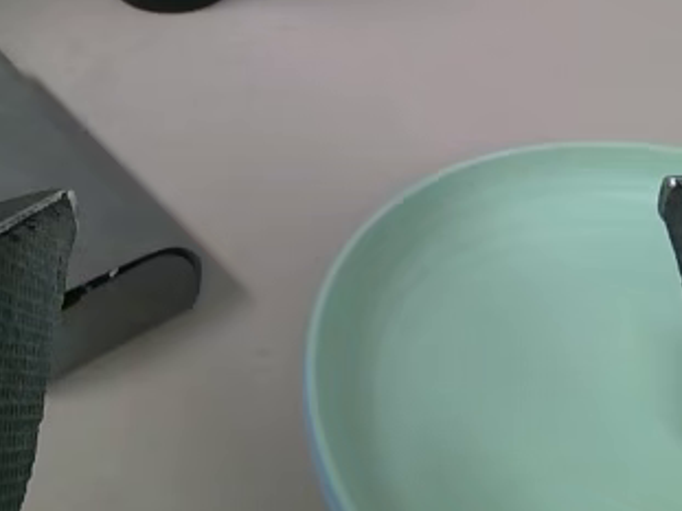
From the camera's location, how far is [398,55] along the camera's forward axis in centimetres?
36.1

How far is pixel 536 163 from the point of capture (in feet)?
0.906

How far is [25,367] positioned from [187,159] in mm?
228

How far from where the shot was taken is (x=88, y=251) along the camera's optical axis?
227 mm

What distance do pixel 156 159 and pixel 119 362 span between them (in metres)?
0.091

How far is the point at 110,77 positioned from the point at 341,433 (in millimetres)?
206

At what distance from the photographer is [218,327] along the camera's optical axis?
25.4 centimetres

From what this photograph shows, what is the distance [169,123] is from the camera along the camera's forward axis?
32.4 centimetres

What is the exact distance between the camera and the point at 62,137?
273 millimetres

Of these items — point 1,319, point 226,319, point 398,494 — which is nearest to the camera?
point 1,319

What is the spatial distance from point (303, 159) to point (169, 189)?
0.161 feet

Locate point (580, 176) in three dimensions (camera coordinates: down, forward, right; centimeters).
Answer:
(-2.6, 27.9, 7.5)

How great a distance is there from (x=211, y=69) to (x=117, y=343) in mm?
151

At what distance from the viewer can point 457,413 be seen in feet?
0.736

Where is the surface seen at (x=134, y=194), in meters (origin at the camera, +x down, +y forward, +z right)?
(-0.018, 0.253, -0.061)

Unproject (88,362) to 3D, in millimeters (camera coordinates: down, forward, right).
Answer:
(30, 243, -71)

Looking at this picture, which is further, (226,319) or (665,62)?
(665,62)

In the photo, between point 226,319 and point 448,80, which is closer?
point 226,319

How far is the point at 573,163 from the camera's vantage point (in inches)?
11.00

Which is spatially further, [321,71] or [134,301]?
[321,71]

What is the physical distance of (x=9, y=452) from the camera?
82 millimetres

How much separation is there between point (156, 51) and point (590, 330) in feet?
0.700

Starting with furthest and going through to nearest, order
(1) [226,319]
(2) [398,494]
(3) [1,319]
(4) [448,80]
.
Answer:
(4) [448,80] > (1) [226,319] > (2) [398,494] > (3) [1,319]
